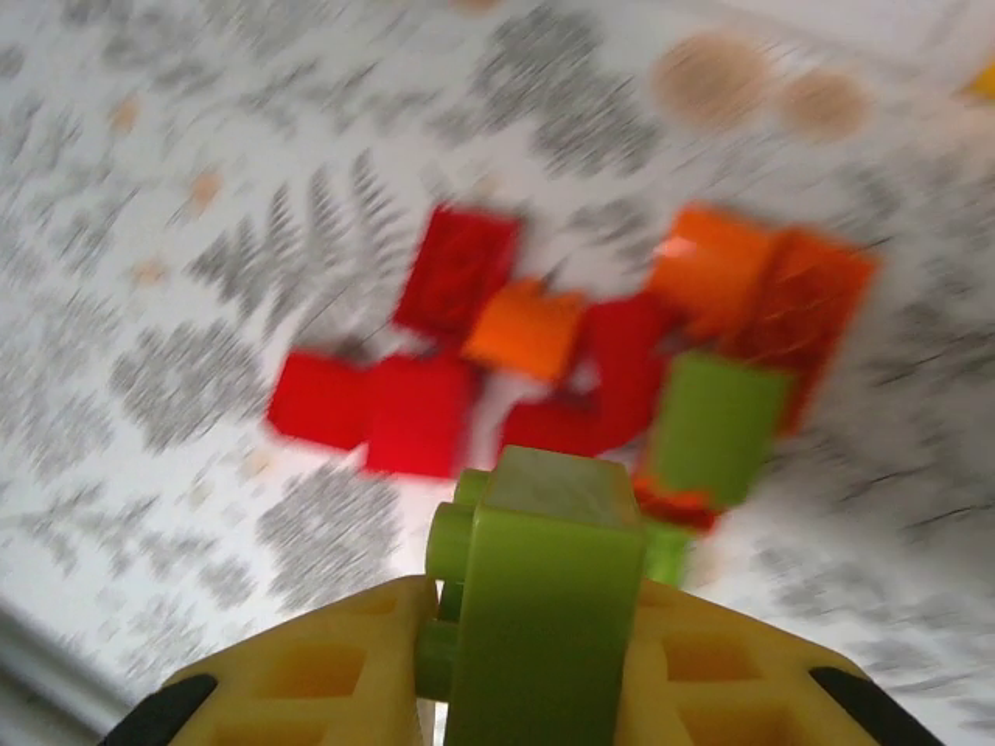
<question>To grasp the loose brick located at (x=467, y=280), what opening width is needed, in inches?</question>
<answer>1.3 inches.</answer>
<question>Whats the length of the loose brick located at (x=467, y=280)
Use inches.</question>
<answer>1.9 inches.</answer>
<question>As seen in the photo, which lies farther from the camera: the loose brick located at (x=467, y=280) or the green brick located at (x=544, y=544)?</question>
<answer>The loose brick.</answer>
